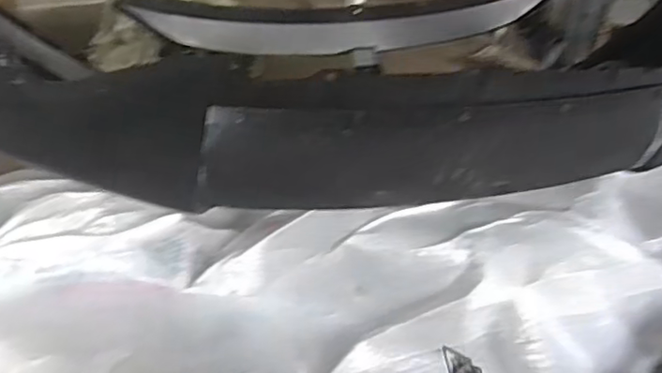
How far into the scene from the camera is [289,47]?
140.9 cm

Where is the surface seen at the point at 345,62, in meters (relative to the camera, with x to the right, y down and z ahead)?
(0.029, -0.272, 1.302)

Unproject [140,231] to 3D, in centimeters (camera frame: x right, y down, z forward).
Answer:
(-36.0, 8.2, 112.8)

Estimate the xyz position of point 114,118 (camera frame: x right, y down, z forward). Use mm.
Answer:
(-305, -96, 830)

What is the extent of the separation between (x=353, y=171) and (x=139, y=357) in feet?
1.574

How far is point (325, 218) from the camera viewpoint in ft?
3.588

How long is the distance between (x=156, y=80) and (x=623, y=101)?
0.734 meters

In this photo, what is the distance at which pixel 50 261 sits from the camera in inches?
41.67

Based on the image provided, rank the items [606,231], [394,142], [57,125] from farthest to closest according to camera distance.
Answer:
1. [606,231]
2. [394,142]
3. [57,125]

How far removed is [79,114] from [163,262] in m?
0.396

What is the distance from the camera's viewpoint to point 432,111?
933 millimetres

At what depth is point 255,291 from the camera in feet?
3.573

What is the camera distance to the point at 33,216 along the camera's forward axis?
1.069 m

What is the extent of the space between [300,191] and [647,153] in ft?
2.153

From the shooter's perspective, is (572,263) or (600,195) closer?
(572,263)

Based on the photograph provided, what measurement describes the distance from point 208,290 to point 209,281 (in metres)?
0.018

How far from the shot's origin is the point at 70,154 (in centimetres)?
84.2

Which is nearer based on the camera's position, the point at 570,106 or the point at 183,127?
the point at 183,127

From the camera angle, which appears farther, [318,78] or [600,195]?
[600,195]

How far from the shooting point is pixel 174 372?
103.3 cm

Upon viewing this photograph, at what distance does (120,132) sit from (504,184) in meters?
0.659

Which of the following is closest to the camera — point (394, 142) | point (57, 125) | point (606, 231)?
point (57, 125)

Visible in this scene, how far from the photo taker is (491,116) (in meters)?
0.960
